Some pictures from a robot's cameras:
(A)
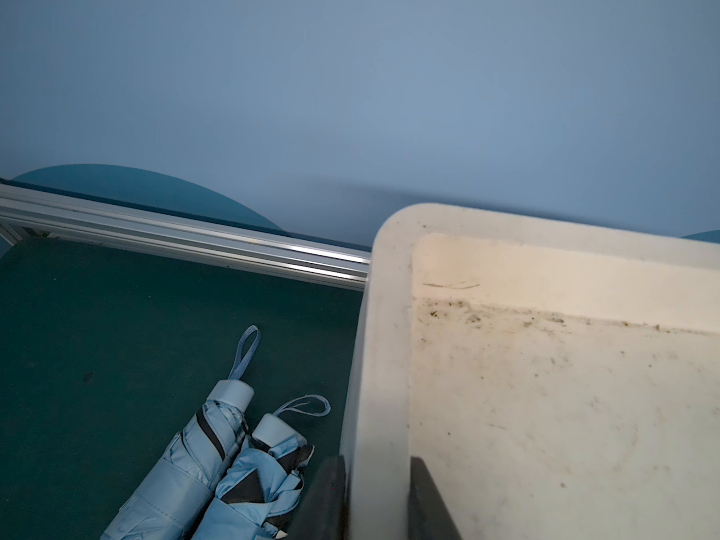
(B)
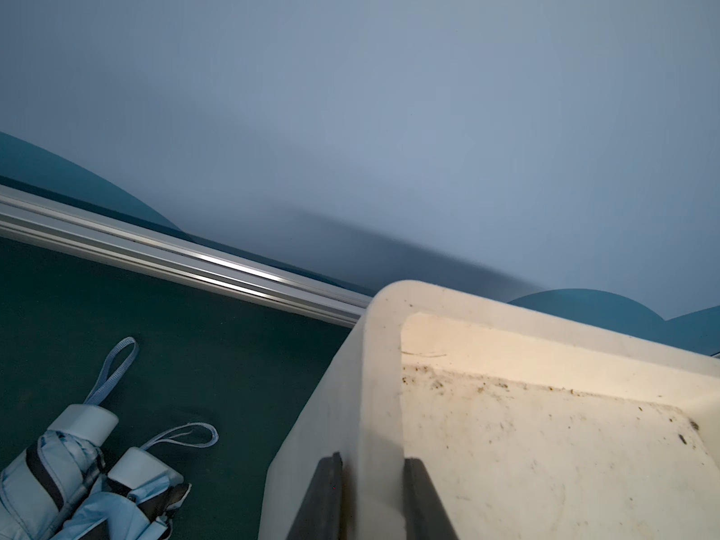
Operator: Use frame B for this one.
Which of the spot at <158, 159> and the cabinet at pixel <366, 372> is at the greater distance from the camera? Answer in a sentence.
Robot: Given the spot at <158, 159> and the cabinet at pixel <366, 372>, the farther one from the lens is the spot at <158, 159>.
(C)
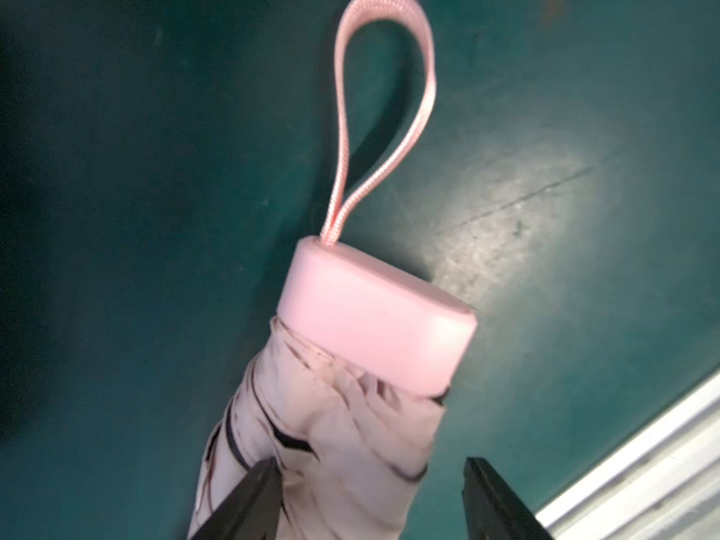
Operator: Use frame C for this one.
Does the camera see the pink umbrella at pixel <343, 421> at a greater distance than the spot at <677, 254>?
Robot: no
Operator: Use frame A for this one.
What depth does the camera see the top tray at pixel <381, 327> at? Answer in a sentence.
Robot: The camera is separated from the top tray at pixel <381, 327> by 95 mm.
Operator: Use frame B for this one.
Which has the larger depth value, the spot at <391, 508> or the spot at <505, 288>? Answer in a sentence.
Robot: Between the spot at <391, 508> and the spot at <505, 288>, the object deeper in the scene is the spot at <505, 288>.
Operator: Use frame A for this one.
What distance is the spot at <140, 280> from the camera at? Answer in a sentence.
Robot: From the lens, the spot at <140, 280> is about 404 mm away.
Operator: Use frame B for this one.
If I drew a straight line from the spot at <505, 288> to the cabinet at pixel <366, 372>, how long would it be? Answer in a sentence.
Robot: The Euclidean distance from the spot at <505, 288> to the cabinet at pixel <366, 372> measures 341 mm.
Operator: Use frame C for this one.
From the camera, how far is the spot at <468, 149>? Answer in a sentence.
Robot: The spot at <468, 149> lies at roughly 95 mm from the camera.
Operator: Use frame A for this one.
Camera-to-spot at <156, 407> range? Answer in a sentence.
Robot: The distance from the camera to the spot at <156, 407> is 317 mm.
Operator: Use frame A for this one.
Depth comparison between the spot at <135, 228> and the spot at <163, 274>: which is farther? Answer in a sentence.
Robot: In terms of distance to the camera, between the spot at <135, 228> and the spot at <163, 274> the larger belongs to the spot at <163, 274>.
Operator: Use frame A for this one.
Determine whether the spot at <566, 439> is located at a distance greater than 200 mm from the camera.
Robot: no
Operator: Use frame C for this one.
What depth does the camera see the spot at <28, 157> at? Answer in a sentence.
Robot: The spot at <28, 157> is at a depth of 94 mm.
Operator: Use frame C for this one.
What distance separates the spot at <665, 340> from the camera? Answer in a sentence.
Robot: The spot at <665, 340> sits 113 mm from the camera.
